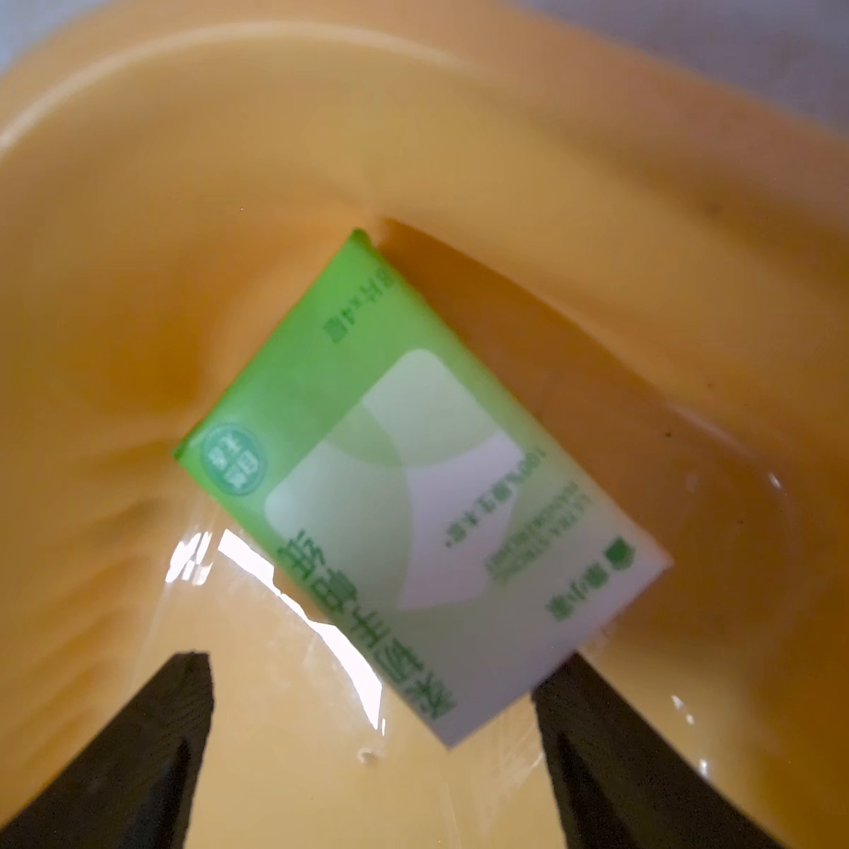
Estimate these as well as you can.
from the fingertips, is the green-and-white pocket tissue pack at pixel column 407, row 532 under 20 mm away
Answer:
nope
